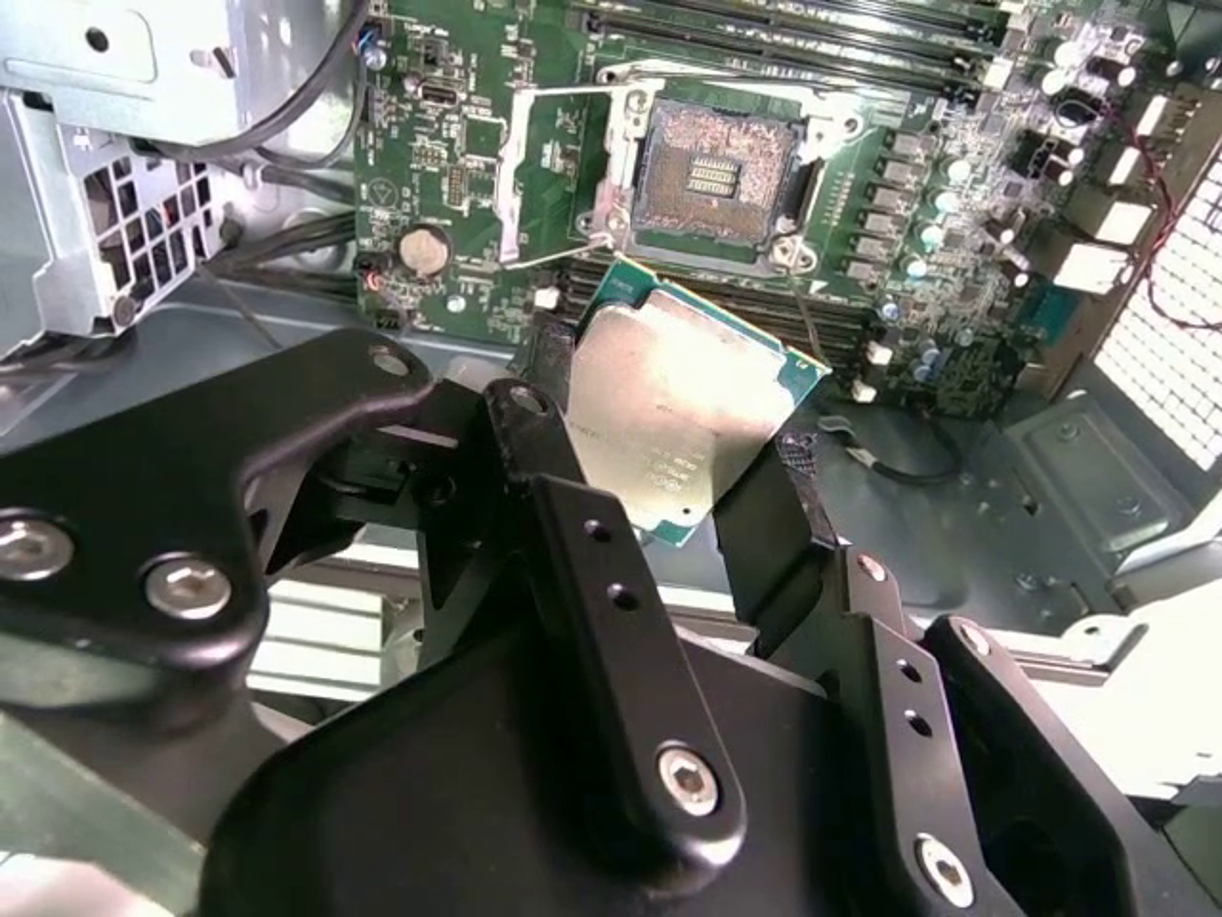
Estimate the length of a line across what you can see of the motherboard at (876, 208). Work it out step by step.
Actual span ≈ 31.0 cm
Opposite edges: (359, 208), (1159, 208)
Span in pixels = 1159 - 359 = 800 px
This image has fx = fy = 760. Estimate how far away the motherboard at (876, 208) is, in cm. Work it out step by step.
Depth = focal length * actual span / span in pixels = 760 * 31.0 / 800 = 29.4 cm
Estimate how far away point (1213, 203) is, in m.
0.257
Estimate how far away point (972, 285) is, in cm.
32.5
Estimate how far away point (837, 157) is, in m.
0.295
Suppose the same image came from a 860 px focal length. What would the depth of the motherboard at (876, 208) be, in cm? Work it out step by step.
Depth = focal length * actual span / span in pixels = 860 * 31.0 / 800 = 33.3 cm
